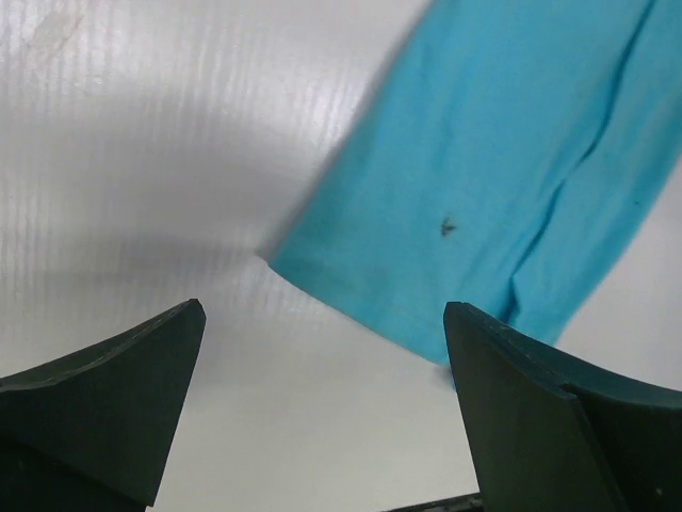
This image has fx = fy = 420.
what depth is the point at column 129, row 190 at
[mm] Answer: 154 millimetres
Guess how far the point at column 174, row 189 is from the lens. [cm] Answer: 16.0 centimetres
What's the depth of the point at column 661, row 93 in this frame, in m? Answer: 0.251 metres
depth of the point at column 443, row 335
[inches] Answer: 9.5 inches
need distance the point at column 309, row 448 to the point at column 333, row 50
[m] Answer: 0.200 metres
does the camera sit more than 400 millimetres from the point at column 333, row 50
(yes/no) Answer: no
